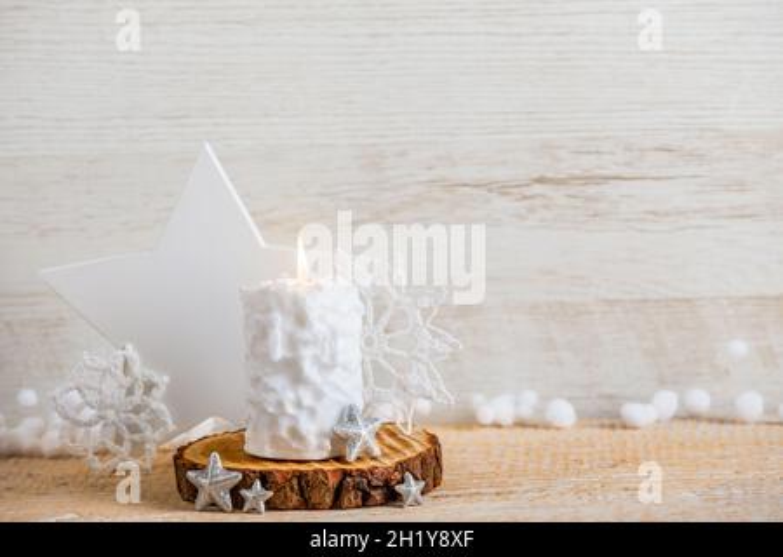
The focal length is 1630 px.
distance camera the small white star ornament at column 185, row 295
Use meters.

1.004 meters

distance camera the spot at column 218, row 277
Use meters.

1.005 meters

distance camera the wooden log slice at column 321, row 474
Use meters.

0.872 meters

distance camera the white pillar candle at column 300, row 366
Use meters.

0.895 meters

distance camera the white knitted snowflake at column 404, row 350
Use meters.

1.064 meters

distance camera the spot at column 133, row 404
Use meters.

0.961 meters

